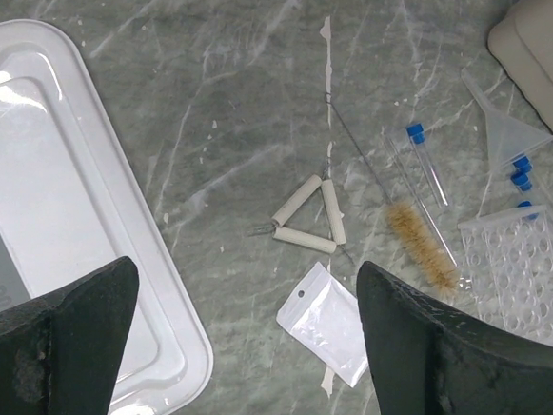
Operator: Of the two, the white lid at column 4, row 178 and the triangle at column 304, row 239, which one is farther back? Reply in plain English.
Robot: Of the white lid at column 4, row 178 and the triangle at column 304, row 239, the more remote from the camera is the triangle.
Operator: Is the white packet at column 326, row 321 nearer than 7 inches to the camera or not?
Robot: no
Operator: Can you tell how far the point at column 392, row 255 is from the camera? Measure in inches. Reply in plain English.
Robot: The camera sees the point at column 392, row 255 at a depth of 14.6 inches.
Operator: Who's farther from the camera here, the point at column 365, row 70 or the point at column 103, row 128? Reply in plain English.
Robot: Of the point at column 365, row 70 and the point at column 103, row 128, the camera is farther from the point at column 365, row 70.
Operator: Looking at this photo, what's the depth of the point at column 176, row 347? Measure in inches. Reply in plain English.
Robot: The distance between the camera and the point at column 176, row 347 comes out to 11.5 inches.
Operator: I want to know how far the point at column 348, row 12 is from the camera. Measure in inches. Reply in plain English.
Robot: The depth of the point at column 348, row 12 is 14.8 inches.
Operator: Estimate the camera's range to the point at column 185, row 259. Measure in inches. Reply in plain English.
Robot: From the lens, the point at column 185, row 259 is about 12.2 inches away.
